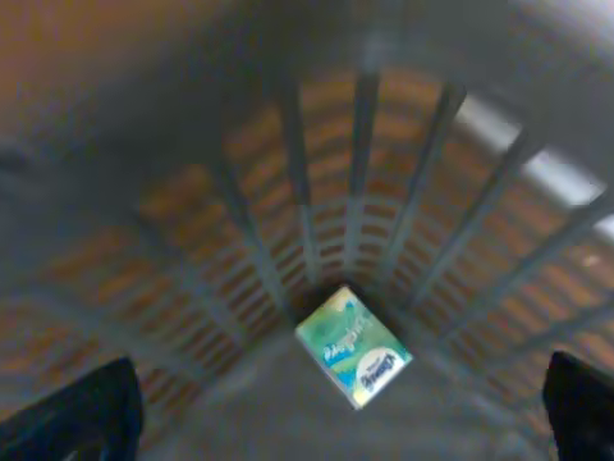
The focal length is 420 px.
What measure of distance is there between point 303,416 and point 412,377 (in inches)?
3.45

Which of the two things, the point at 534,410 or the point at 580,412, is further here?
the point at 534,410

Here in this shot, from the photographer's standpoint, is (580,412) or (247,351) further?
(247,351)

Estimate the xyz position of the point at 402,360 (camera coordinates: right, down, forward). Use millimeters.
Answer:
(70, 95, 297)

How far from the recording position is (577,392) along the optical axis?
0.078 meters

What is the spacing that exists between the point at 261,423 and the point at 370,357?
0.092 metres

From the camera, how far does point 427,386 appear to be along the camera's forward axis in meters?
0.312

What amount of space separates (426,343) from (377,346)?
48mm

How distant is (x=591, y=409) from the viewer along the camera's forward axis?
7.3cm

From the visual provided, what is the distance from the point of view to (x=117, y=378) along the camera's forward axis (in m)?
0.090

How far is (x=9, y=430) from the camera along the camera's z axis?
6.7 cm

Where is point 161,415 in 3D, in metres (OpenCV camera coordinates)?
(-0.095, 0.123, 0.284)

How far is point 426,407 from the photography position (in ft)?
1.002

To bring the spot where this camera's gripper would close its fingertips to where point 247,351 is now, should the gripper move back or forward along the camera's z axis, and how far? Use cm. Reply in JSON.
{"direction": "forward", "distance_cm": 21.8}

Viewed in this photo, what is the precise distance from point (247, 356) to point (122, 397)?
0.233 metres

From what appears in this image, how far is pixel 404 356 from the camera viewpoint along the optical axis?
29.9 centimetres

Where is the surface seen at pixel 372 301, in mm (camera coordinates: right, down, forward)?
(54, 57, 331)

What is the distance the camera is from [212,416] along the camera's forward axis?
30.6 centimetres

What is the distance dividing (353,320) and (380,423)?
7.7cm

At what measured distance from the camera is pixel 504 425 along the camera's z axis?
29.6 cm

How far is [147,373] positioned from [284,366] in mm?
109

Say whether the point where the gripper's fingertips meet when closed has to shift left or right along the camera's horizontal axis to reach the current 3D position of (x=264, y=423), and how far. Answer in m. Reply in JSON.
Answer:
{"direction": "left", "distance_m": 0.038}

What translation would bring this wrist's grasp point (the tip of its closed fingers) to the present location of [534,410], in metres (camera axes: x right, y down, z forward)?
(0.149, 0.091, 0.177)

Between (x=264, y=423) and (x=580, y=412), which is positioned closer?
(x=580, y=412)

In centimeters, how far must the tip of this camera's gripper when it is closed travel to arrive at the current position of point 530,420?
26.2
